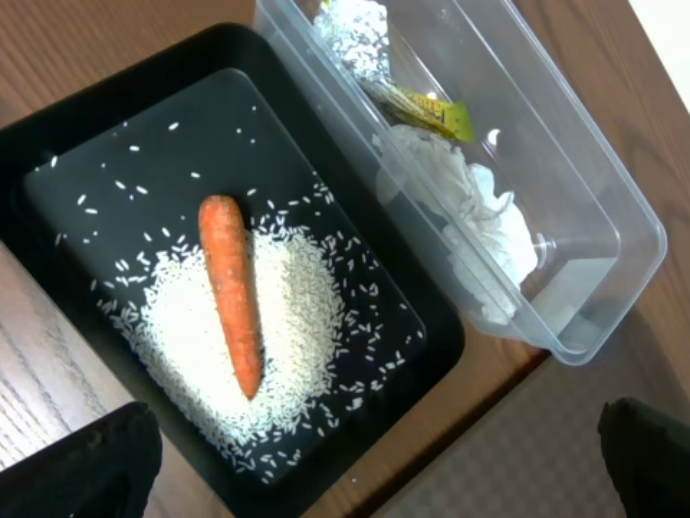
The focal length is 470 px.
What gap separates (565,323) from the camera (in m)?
0.327

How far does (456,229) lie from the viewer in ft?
0.907

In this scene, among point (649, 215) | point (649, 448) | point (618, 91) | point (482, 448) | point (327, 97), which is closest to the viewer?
point (649, 448)

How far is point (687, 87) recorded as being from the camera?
46.9 centimetres

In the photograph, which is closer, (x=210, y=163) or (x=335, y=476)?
(x=335, y=476)

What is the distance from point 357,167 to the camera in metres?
0.308

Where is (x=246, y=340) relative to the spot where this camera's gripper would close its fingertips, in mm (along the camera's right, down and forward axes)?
(-68, 18, 207)

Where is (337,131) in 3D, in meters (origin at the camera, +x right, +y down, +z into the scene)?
(-0.005, -0.081, 0.300)

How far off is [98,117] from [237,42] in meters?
0.098

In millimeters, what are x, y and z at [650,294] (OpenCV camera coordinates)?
(303, 35, 440)

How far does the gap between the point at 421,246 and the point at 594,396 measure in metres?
0.231

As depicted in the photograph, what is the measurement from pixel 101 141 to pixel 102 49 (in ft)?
0.215

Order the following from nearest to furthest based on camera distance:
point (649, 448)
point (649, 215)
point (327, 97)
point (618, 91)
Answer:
point (649, 448), point (327, 97), point (649, 215), point (618, 91)

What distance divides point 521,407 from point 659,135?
0.323m

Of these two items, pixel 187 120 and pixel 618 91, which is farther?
pixel 618 91

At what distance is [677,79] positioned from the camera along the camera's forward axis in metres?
0.473

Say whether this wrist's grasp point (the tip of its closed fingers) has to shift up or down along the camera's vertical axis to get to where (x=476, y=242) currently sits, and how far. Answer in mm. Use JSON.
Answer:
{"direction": "up", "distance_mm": 44}

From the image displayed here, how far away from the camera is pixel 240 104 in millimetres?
332

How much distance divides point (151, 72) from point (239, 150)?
7.0 cm

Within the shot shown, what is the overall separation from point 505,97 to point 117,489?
0.341 m

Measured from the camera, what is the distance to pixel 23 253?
271 mm

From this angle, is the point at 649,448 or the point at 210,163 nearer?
the point at 649,448

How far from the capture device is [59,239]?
0.292 meters

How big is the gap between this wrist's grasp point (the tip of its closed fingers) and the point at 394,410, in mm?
242

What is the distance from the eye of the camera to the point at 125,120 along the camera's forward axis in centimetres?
31.0

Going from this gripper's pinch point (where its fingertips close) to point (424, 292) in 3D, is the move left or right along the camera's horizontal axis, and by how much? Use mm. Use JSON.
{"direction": "right", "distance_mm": 53}

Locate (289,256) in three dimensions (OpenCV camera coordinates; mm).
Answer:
(-38, -2, 333)
